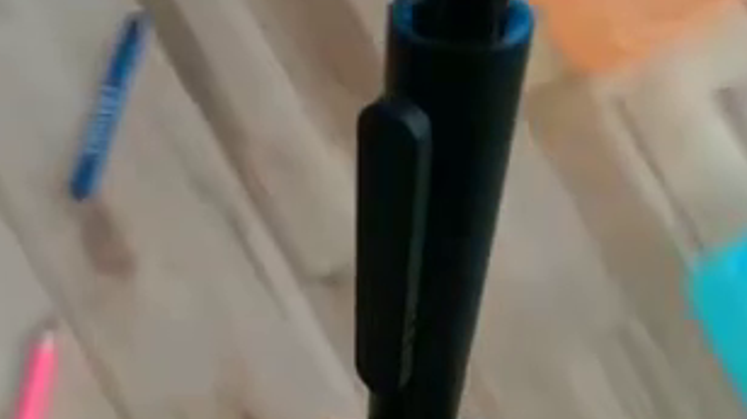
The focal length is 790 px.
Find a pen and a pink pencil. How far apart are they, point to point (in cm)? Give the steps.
Pen: at (134, 30), depth ≈ 35.5 cm
Pink pencil: at (42, 359), depth ≈ 33.3 cm
Offset across the image ≈ 15.2 cm
Depth offset = 35.5 - 33.3 = 2.2 cm
Distance = √(offset across the image² + depth offset²) = √(15.2² + 2.2²) = 15.4 cm
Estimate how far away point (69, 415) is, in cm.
33.3
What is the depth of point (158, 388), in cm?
33.9
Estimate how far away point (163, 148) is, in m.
0.351
